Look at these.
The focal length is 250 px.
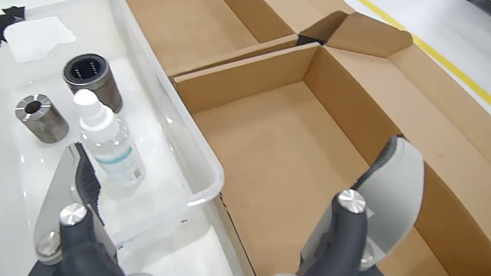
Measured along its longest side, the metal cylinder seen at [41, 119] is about 2.4 in.
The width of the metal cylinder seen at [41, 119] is 1.5 in.
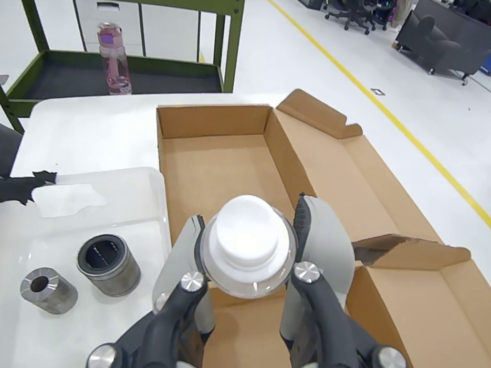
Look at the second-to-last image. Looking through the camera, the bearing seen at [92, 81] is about 11.0 in away.
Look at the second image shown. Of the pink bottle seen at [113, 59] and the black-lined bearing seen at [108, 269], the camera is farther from the pink bottle.
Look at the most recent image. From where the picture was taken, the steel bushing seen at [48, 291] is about 10.0 in away.
